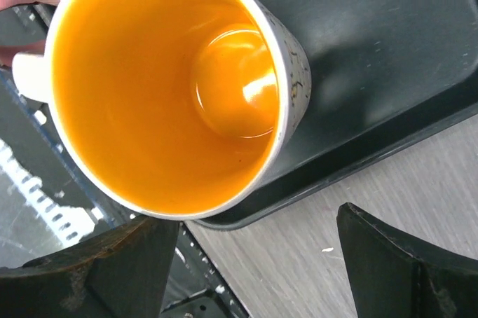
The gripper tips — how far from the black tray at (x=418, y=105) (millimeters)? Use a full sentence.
The separation between the fingertips and the black tray at (x=418, y=105) measures 123 millimeters.
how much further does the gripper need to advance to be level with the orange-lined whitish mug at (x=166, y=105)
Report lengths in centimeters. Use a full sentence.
The orange-lined whitish mug at (x=166, y=105) lies ahead of the gripper tips, along the gripper axis, by 3.9 centimeters.
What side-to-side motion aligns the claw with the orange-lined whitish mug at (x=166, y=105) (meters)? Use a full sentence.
With respect to the gripper tips, the lateral displacement of the orange-lined whitish mug at (x=166, y=105) is 0.045 meters left.
